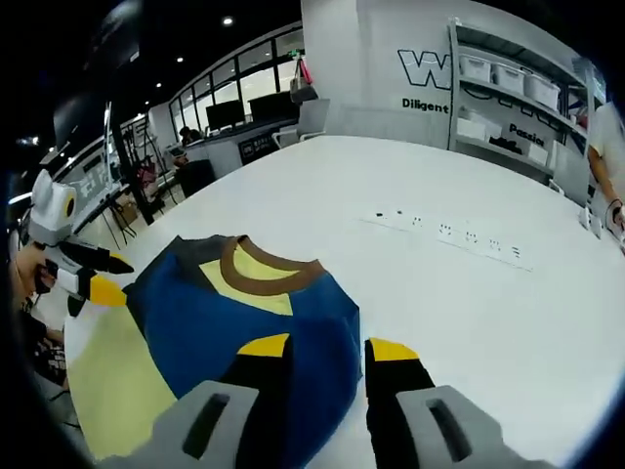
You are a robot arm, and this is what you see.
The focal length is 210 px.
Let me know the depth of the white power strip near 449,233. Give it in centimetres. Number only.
25.5
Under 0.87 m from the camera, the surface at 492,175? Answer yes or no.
Yes.
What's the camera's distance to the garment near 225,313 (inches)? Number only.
7.1
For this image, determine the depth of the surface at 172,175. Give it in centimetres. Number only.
316.0
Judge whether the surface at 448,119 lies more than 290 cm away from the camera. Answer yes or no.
No.
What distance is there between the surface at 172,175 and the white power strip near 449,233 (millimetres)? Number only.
4572
